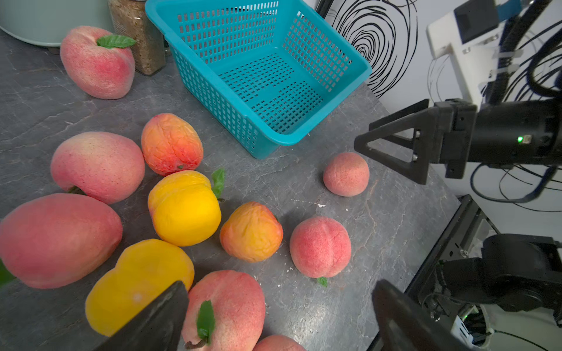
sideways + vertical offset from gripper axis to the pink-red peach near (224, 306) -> 46 mm left, 80 mm down
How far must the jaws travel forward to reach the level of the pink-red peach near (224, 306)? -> Roughly 41 mm
